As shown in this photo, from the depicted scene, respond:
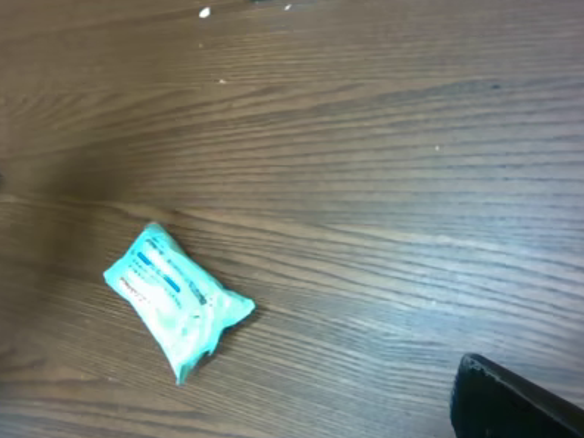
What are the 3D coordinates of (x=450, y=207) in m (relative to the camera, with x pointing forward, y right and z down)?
(0.360, 0.110, -0.009)

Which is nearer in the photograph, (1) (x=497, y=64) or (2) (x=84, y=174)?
(1) (x=497, y=64)

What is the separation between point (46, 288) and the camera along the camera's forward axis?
46.3cm

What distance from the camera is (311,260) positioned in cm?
38.3

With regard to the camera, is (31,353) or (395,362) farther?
(31,353)

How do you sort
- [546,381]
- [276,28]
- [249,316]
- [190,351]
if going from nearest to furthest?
[546,381]
[190,351]
[249,316]
[276,28]

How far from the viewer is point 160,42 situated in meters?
0.48

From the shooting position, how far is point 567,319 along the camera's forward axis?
1.063ft

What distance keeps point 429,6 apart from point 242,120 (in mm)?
178

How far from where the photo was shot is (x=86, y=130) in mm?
494

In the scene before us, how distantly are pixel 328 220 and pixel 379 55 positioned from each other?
0.14 m

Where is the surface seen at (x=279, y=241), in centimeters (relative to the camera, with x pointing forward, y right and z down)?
(39.5, -1.2, 1.8)

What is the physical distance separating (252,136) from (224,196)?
0.195 feet

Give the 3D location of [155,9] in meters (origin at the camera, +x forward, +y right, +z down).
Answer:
(0.498, -0.149, -0.229)

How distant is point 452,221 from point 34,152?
443 mm

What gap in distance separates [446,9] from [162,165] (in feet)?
0.91

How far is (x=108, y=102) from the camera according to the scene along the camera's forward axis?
49.1cm

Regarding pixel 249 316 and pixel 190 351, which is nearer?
pixel 190 351

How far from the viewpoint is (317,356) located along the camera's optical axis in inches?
14.38

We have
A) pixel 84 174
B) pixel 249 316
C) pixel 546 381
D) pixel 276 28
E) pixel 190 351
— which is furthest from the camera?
pixel 84 174

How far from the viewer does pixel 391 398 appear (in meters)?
0.34

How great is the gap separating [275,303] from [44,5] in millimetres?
492

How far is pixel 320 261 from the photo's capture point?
1.249 feet
